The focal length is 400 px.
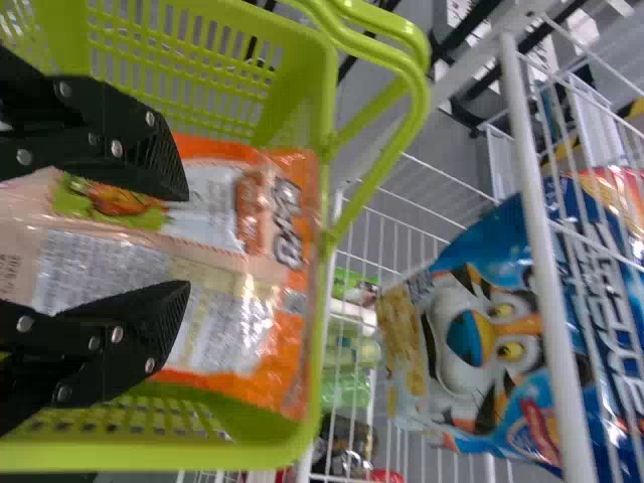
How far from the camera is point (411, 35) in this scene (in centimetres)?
17.5

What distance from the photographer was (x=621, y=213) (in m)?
0.349

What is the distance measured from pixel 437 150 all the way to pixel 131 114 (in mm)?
1883

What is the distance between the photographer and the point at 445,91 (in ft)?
1.234

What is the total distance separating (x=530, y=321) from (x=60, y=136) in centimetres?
36.6

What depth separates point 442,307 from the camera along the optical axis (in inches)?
16.21

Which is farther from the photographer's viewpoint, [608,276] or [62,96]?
[608,276]

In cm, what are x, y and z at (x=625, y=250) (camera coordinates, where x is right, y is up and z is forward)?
(25.5, -0.9, 33.5)

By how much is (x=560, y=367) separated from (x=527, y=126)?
0.518ft

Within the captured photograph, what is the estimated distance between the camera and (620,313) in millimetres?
319

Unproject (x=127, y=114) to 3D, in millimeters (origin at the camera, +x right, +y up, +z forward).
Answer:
(-68, 43, 135)

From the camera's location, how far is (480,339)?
0.374 metres

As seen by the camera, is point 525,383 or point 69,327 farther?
point 525,383

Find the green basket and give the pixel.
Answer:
(327,121)

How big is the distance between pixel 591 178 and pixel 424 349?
0.230m

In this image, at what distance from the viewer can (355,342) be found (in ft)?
2.266

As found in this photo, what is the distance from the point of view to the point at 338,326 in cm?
68.4

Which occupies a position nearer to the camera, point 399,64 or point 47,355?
point 47,355
